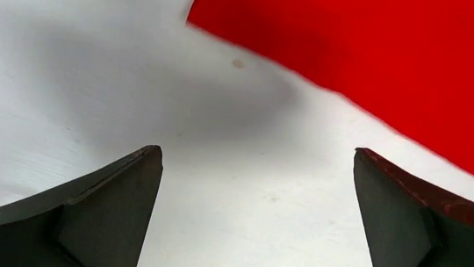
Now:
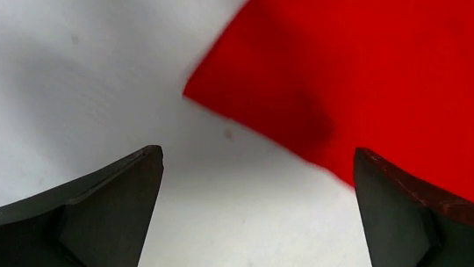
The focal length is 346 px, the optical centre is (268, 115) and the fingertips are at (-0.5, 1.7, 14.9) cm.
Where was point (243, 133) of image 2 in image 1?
[252, 59]
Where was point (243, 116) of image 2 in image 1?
[248, 41]
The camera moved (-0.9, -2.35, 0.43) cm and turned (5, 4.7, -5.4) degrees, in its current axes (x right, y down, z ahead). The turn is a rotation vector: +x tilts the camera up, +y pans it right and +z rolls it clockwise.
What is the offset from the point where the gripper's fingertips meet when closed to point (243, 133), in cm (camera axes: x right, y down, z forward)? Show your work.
Same point in image 1: (252, 59)
Lens distortion: small
With the camera's turn undone = (252, 59) rotated by (-5, -4.7, 5.4) degrees = (228, 87)
Parallax in y = 87 - 133 = -46 px
Pixels from centre = 87 - 115 = -28 px
Depth = (focal length * move down - pixels from centre * move ahead) / parallax = (346 * (-2.35) - (-28) * 0.43) / (-46) = (-813.1 - (-12.04)) / (-46) = -801.06 / (-46) = 17.4 cm
Right of the camera = (x - centre x) * depth / focal length = (243 - 268) * 17.4 / 346 = -1.3 cm
Down from the camera = (y - centre y) * depth / focal length = (133 - 115) * 17.4 / 346 = 0.9 cm
From the fingertips = (right, down, depth) - fingertips = (-1.3, 0.9, 17.4) - (-0.5, 1.7, 14.9) = (-0.8, -0.8, 2.5) cm
Between the fingers? no
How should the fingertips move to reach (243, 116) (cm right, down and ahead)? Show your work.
Same point in image 1: (248, 41)
Lens distortion: small
With the camera's turn undone = (248, 41) rotated by (-5, -4.7, 5.4) degrees = (225, 69)
Parallax in y = 69 - 116 = -47 px
Pixels from centre = 69 - 115 = -46 px
Depth = (focal length * move down - pixels from centre * move ahead) / parallax = (346 * (-2.35) - (-46) * 0.43) / (-47) = (-813.1 - (-19.78)) / (-47) = -793.32 / (-47) = 16.9 cm
Right of the camera = (x - centre x) * depth / focal length = (243 - 268) * 16.9 / 346 = -1.2 cm
Down from the camera = (y - centre y) * depth / focal length = (116 - 115) * 16.9 / 346 = 0.0 cm
From the fingertips = (right, down, depth) - fingertips = (-1.2, 0.0, 16.9) - (-0.5, 1.7, 14.9) = (-0.7, -1.7, 2.0) cm
Between the fingers? no
